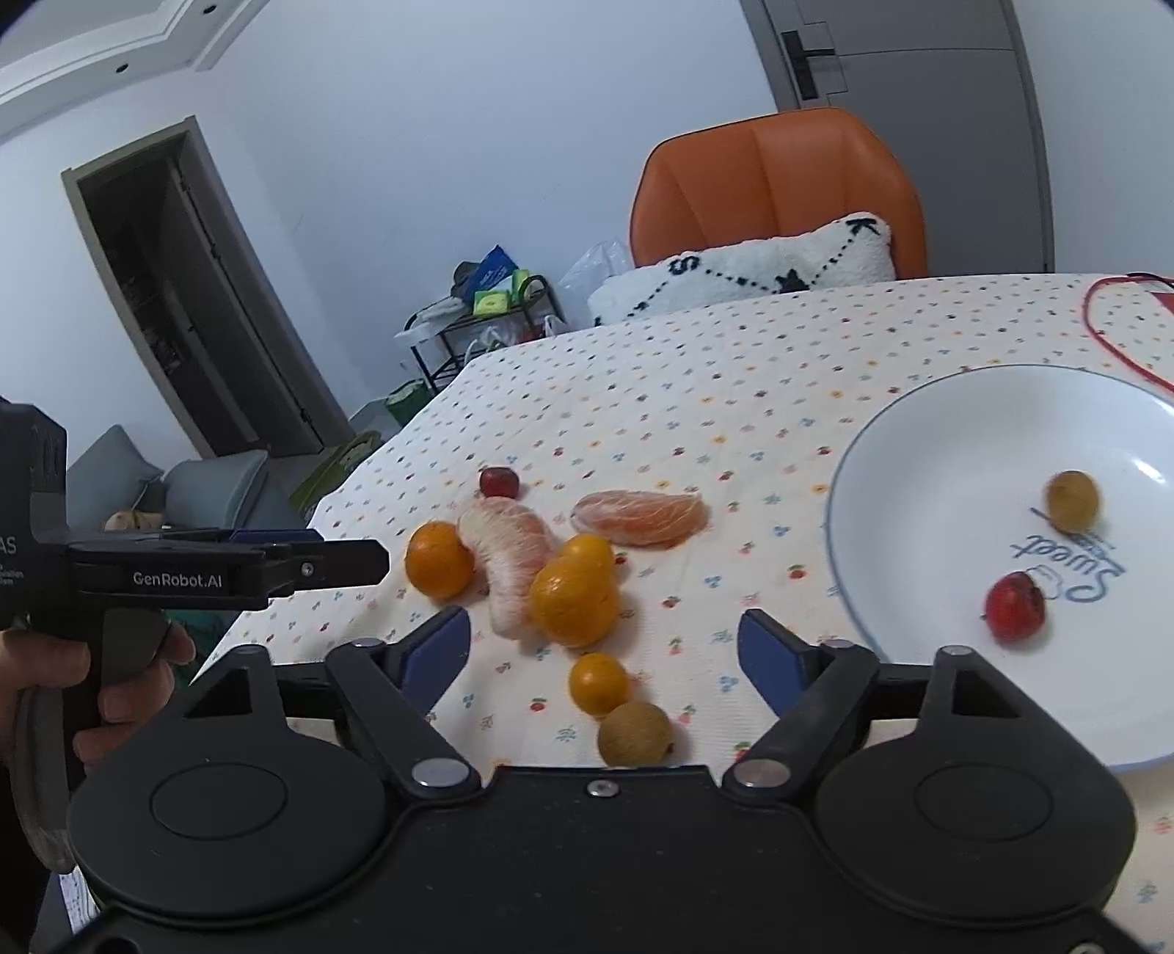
Input: How far into the scene is the white plate at (935, 508), counting from the camera? Report lengths in cm. Tell me briefly.
Output: 21.2 cm from the camera.
Input: What's the minimum gripper opening that fits around the peeled pomelo segment at (633, 518)? Report lengths in cm. Answer in a sentence.
Output: I'd say 2.7 cm.
Input: What's your best estimate of how long the peeled pomelo segment at (633, 518) is? Report lengths in cm. Answer in a sentence.
Output: I'd guess 7.1 cm.
Input: how far is the red fruit at (1017, 607) from the peeled pomelo segment at (633, 518) in real life
Report lengths in cm. Answer in a sentence.
Output: They're about 17.9 cm apart.
Input: From where this photo was taken, how far away is the small orange fruit at (438, 564)? Report lengths in cm. Tell me briefly.
Output: Roughly 27.7 cm from the viewpoint.
Input: Hey, which is nearer the camera, the peeled pomelo segment at (633, 518) or the red fruit at (1017, 607)? Tell me briefly.
Output: The red fruit, by the look of it.
